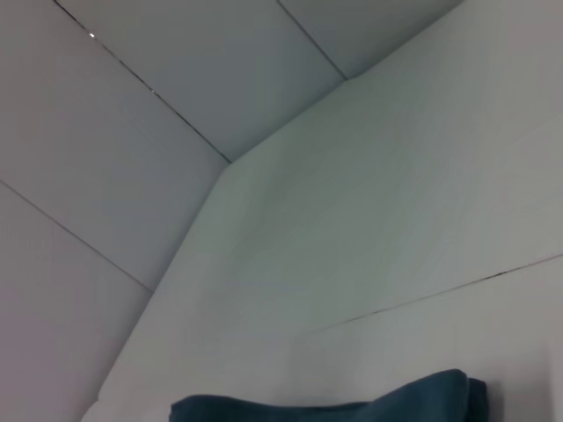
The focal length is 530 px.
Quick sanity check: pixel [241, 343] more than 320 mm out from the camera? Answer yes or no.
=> Yes
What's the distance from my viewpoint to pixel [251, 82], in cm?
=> The z-distance from the camera to pixel [251, 82] is 106 cm.
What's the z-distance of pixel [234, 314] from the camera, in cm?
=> In camera coordinates, pixel [234, 314] has a depth of 69 cm.
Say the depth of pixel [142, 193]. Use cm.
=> Seen from the camera, pixel [142, 193] lies at a depth of 108 cm.
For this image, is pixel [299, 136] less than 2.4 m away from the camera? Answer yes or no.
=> Yes
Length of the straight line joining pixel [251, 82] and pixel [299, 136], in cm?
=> Taking depth into account, pixel [251, 82] and pixel [299, 136] are 17 cm apart.
